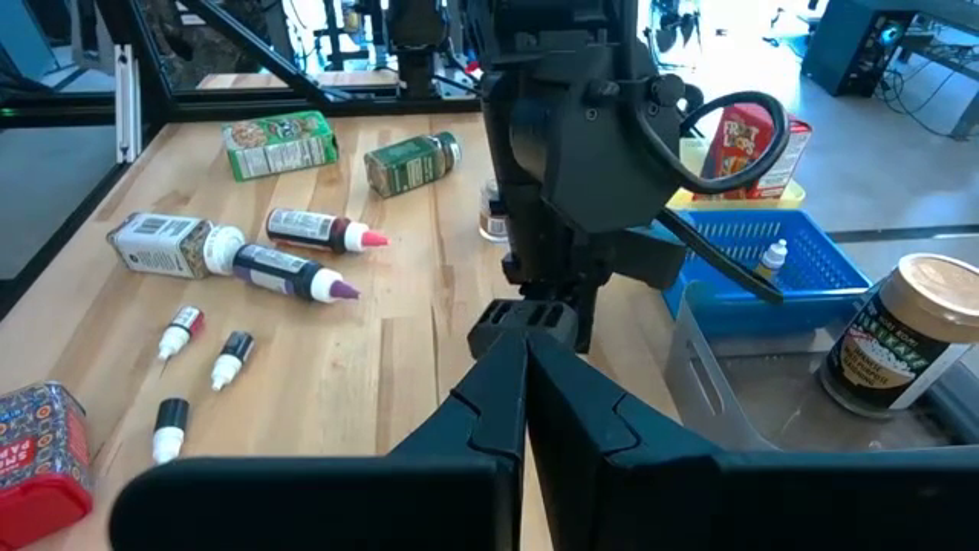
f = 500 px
If the image is revealed gradually from the bottom up, which of the tiny vial @ (239, 343) or the small green vial @ (409, 163) appears last? Return JSON.
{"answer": "the small green vial"}
To push the blue tray @ (817, 276) off the nearer of the photo's left and right edges, which side of it do I poke, left or right? Return JSON.
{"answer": "left"}
In the horizontal range covered by the white cap @ (225, 238) and the small green vial @ (409, 163), is the small green vial @ (409, 163) at the left or right end? Return JSON.
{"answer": "right"}
Putting the small green vial @ (409, 163) into the spot the white cap @ (225, 238) currently occupies means moving it which way in the image, left or right? Return JSON.
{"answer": "left"}
